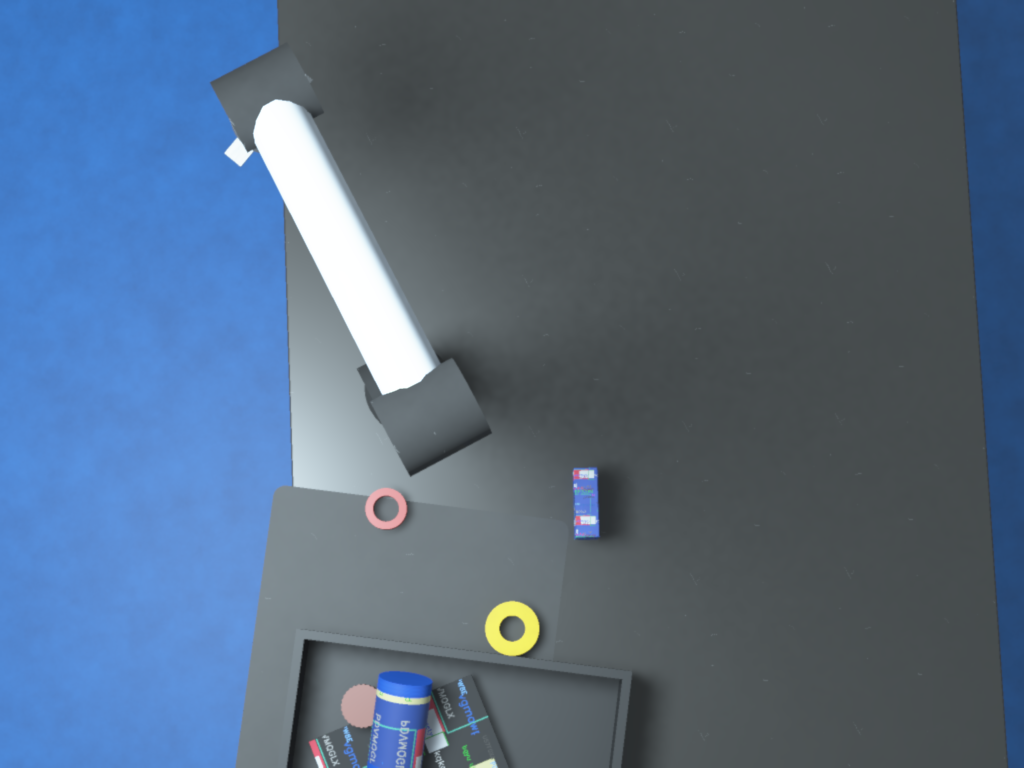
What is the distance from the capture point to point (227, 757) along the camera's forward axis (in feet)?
11.553

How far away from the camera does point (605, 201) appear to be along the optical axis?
2.764 metres

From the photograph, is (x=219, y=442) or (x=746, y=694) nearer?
(x=746, y=694)

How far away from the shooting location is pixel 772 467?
272.4 cm

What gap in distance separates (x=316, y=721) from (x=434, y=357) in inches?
27.96

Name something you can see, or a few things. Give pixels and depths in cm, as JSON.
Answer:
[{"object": "cap", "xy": [359, 705], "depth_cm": 265.3}]

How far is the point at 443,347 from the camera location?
2.743 meters

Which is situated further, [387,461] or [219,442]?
[219,442]

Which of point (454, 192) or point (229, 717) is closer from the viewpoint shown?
point (454, 192)

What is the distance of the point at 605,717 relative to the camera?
268.7 centimetres

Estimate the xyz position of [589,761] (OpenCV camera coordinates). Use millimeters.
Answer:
(93, 455, 2681)

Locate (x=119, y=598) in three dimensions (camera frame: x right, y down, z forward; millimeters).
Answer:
(-627, 343, 3551)

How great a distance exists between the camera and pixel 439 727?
2.667 m

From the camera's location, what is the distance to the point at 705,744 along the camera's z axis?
2.686m

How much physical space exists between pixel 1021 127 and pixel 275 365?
127.7 cm

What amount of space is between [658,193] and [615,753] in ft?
2.267

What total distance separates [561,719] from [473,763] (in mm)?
119

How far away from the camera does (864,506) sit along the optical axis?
2.719 metres
